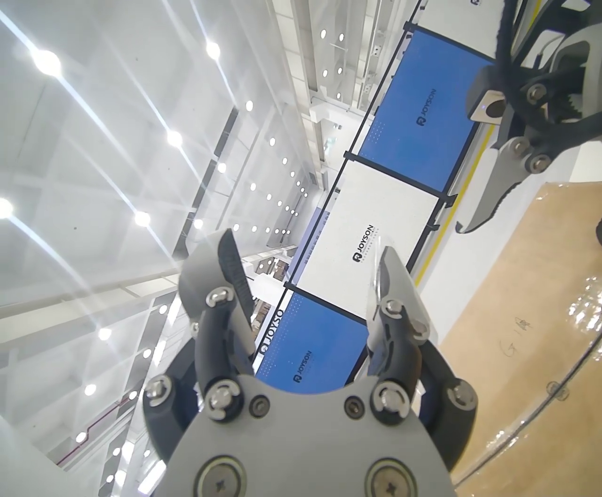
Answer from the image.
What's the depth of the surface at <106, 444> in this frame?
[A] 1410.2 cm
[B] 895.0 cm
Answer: [B] 895.0 cm
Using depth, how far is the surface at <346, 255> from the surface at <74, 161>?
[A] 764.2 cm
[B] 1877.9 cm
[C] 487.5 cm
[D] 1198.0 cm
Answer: [A] 764.2 cm
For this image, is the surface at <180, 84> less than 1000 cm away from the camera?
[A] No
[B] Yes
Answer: [B] Yes
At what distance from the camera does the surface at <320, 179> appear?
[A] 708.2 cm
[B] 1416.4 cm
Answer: [B] 1416.4 cm
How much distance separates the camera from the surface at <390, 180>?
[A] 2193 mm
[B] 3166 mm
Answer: [A] 2193 mm
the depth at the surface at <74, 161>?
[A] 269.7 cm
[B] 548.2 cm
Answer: [B] 548.2 cm
